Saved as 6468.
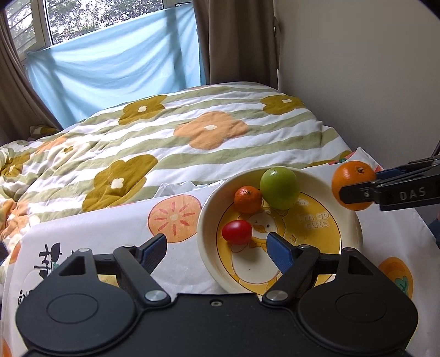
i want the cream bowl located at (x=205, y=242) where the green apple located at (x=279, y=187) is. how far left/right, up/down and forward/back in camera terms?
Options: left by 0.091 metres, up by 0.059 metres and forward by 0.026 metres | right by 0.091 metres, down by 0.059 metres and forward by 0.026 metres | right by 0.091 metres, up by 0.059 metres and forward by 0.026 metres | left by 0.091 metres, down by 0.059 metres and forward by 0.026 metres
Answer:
right by 0.091 metres, up by 0.059 metres and forward by 0.026 metres
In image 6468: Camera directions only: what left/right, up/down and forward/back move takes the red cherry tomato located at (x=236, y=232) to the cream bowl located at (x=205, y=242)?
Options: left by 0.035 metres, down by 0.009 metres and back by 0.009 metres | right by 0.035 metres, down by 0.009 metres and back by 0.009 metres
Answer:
left by 0.035 metres, down by 0.009 metres and back by 0.009 metres
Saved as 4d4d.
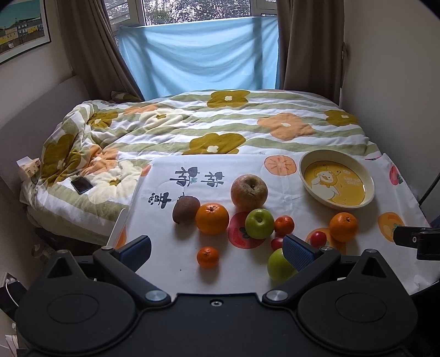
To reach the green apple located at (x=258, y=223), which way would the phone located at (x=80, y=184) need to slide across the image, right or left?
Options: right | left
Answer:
right
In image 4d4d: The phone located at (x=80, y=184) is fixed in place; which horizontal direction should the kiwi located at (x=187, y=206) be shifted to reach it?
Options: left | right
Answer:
left
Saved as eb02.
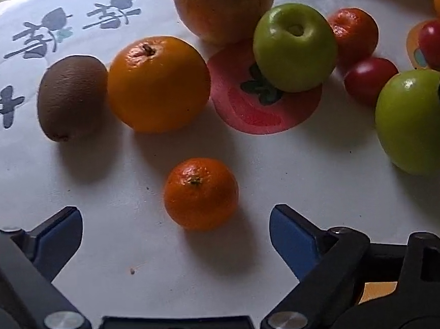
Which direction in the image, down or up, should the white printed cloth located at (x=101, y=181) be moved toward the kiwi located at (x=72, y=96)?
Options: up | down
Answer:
up
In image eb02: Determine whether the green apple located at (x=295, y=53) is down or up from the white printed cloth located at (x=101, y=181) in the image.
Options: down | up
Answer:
up
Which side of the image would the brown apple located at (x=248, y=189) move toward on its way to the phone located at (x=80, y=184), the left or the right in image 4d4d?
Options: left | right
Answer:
left
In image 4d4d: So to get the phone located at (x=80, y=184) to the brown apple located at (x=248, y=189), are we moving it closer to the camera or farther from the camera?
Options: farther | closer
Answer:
closer
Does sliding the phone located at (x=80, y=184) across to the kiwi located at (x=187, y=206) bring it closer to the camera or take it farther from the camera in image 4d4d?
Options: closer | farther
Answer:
closer
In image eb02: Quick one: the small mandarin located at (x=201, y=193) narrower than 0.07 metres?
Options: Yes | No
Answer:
Yes
